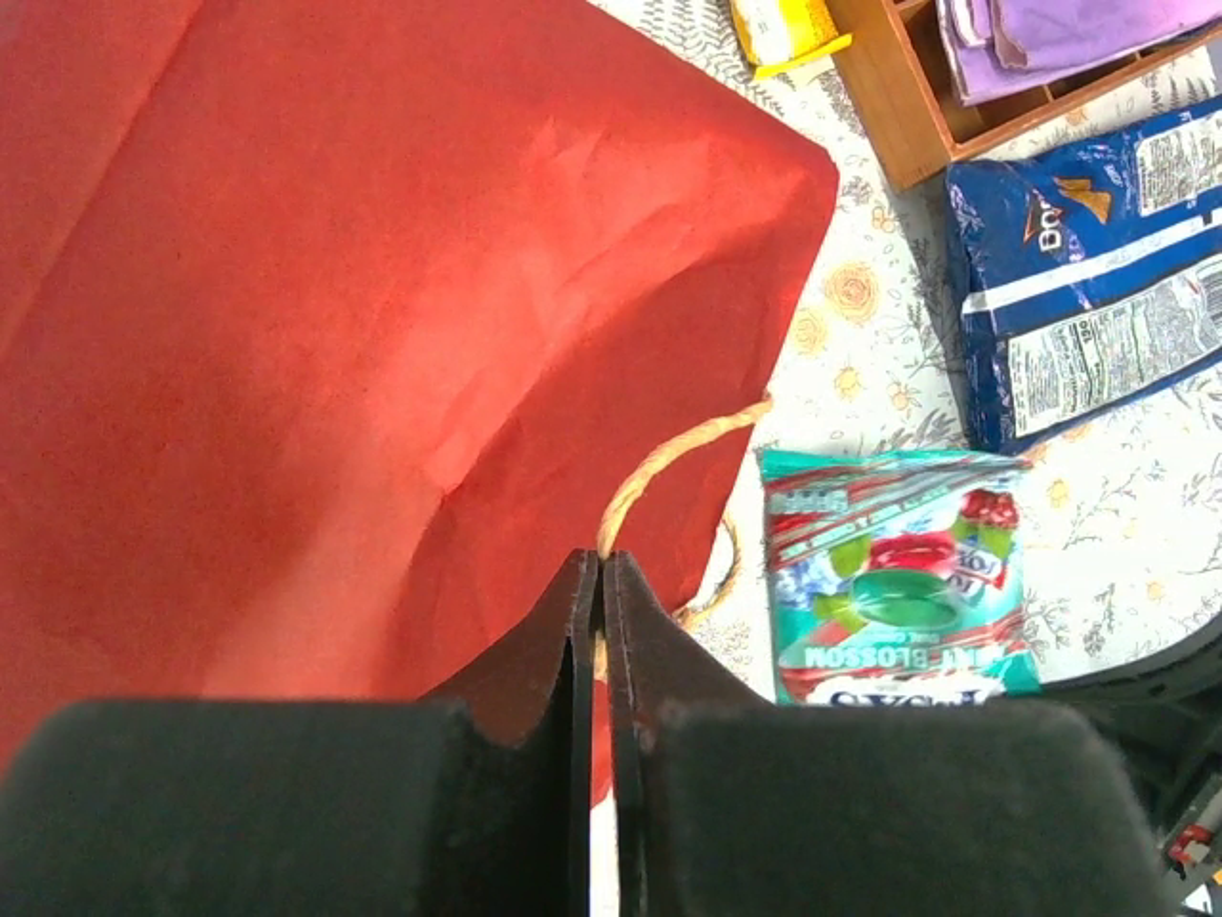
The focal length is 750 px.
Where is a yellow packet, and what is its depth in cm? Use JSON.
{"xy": [783, 33], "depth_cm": 41.0}
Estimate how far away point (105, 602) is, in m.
0.210
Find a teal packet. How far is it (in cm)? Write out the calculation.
Location: (892, 545)
Edges: (768, 582), (1020, 568)
Span in pixels = √((1020 − 768)² + (582 − 568)²) = 252 px
Actual span ≈ 12.4 cm
Distance = focal length × actual span ÷ span in pixels = 750 × 12.4 ÷ 252 = 36.9 cm
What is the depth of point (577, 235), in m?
0.250
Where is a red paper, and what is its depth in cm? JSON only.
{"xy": [371, 277], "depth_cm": 23.7}
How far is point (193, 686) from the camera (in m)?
0.216
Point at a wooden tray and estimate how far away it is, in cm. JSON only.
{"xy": [892, 65], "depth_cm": 41.0}
